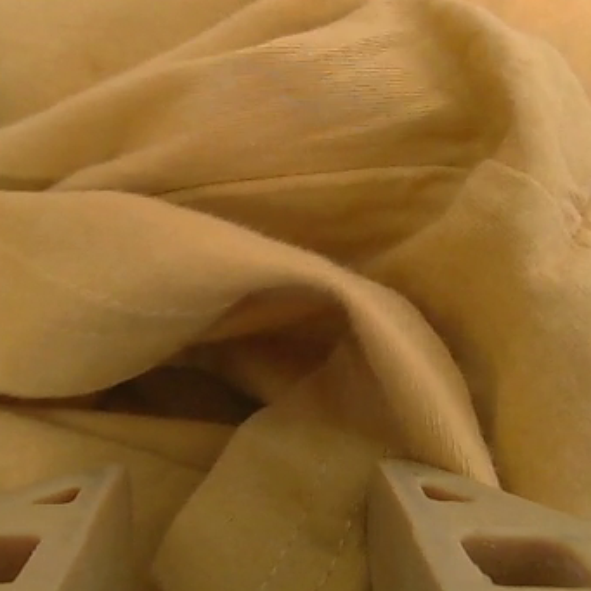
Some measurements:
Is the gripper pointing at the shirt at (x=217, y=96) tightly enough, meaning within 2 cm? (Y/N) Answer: N
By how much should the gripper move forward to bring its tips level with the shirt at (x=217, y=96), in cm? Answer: About 4.0 cm
